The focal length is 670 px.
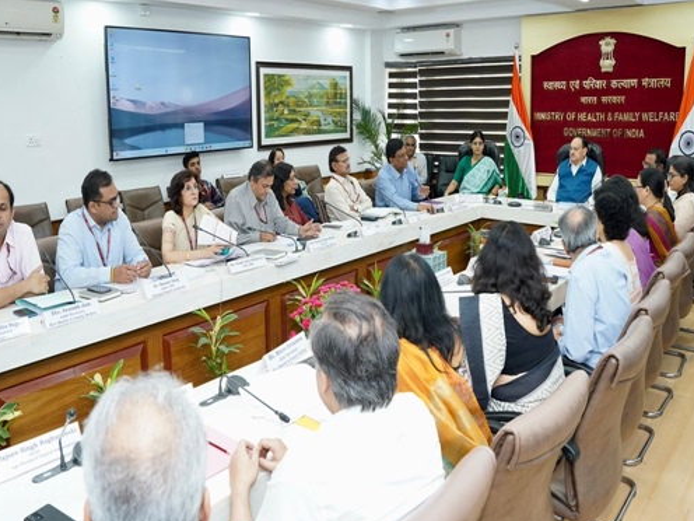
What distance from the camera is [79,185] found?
5.47 metres

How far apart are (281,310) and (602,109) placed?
4660mm

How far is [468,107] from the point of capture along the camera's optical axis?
775 cm

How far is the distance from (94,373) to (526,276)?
1682 millimetres

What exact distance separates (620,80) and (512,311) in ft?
17.1

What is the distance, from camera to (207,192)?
6.00m

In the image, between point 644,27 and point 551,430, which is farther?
point 644,27

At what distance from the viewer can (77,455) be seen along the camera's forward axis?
1.69 metres

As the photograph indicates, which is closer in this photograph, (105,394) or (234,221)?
(105,394)

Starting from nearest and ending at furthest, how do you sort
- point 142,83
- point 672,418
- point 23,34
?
point 672,418 < point 23,34 < point 142,83

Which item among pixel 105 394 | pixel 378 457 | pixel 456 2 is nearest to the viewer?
pixel 105 394

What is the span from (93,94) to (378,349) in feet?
15.9

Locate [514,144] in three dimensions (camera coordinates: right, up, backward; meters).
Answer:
(1.75, 1.21, -7.07)

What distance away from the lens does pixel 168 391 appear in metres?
1.03

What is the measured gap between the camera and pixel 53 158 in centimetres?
528

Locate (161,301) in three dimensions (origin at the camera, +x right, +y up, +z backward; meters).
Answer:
(-0.78, -0.17, -2.82)

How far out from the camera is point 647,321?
7.12 feet

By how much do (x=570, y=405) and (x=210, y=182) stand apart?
17.3 feet

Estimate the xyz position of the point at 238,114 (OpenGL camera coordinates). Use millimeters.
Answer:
(-1068, 1439, -6608)

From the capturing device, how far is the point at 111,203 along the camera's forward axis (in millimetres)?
3178

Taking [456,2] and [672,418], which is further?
[456,2]

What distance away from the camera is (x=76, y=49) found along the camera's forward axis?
17.4 feet

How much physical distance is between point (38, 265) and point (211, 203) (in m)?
3.11
